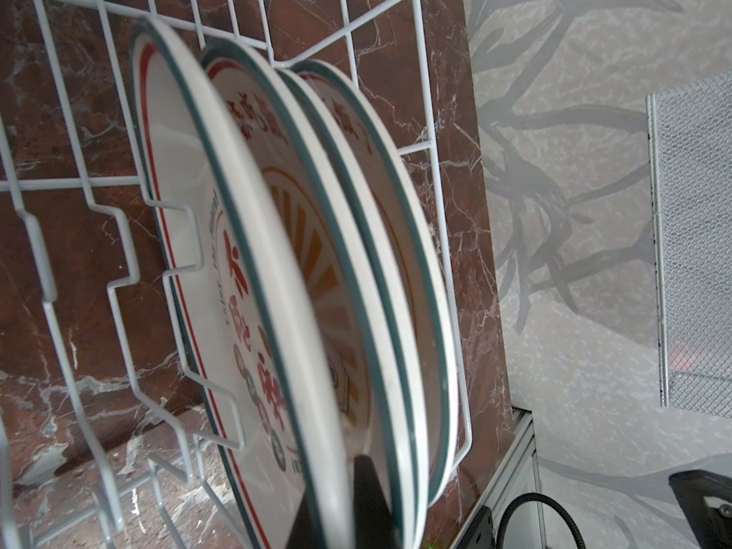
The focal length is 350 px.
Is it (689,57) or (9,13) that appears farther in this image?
(689,57)

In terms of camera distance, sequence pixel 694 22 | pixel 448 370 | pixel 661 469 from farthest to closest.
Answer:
pixel 661 469, pixel 694 22, pixel 448 370

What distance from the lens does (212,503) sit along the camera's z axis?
230mm

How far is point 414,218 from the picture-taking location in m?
0.10

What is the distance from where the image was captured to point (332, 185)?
75 mm

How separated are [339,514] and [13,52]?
23.9 centimetres

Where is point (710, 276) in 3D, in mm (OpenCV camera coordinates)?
(435, 3, 474)

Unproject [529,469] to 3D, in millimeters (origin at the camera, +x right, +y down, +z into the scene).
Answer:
(301, 339, 674)

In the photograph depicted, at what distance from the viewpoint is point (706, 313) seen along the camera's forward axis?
1.574ft

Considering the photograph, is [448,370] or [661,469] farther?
[661,469]

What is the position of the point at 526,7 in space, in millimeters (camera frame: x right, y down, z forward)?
(234, -367, 533)

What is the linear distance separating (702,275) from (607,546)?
0.50m

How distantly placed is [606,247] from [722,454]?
1.014ft

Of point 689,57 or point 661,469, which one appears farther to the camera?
point 661,469

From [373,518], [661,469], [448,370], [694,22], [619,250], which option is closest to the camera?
[373,518]

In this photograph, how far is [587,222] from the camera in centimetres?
55.5

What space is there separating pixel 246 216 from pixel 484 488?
60.5 centimetres

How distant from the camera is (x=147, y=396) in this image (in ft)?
0.66

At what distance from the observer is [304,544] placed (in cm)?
6.4

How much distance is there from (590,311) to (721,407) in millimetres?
178

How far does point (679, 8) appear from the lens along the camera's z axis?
441 mm

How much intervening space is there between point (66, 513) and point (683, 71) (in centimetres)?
70.0

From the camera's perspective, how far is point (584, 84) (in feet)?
1.69
